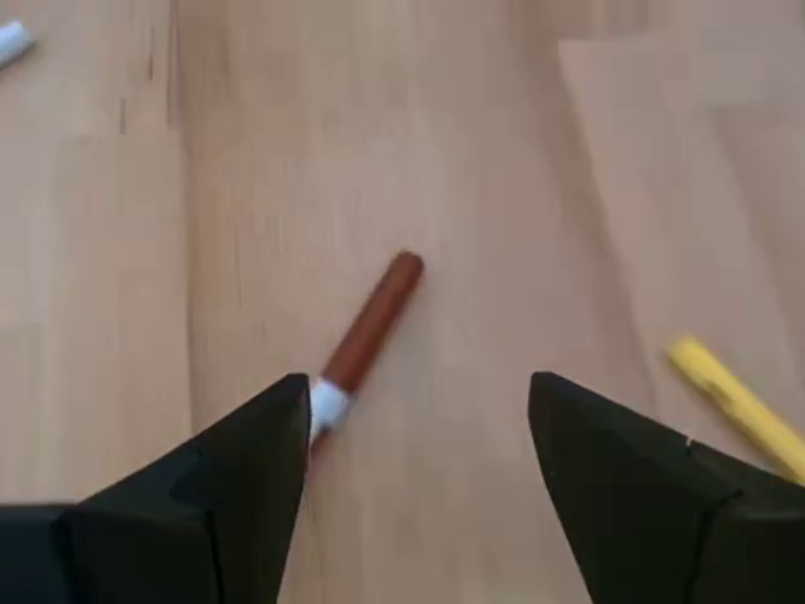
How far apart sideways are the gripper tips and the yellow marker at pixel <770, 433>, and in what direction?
Around 4.0 in to the right.
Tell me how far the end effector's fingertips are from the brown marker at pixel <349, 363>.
Around 2.2 in to the brown marker at pixel <349, 363>.
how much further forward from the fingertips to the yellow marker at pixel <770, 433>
That'd be 1.3 in.
